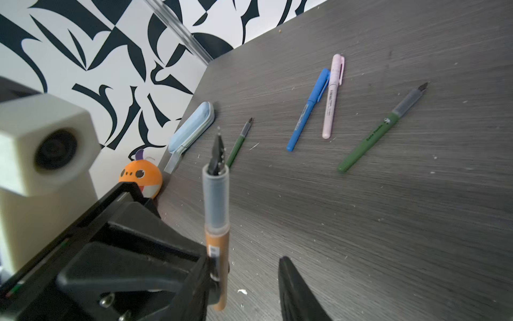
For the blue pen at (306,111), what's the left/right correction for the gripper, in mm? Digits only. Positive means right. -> 91
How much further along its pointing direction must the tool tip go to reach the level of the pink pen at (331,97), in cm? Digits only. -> 21
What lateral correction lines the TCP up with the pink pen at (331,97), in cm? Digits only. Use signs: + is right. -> 12
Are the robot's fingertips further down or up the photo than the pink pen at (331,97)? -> down
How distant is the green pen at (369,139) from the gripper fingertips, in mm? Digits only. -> 194
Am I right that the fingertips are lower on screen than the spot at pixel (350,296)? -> no
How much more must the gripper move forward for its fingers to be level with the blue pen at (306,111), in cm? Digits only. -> 22
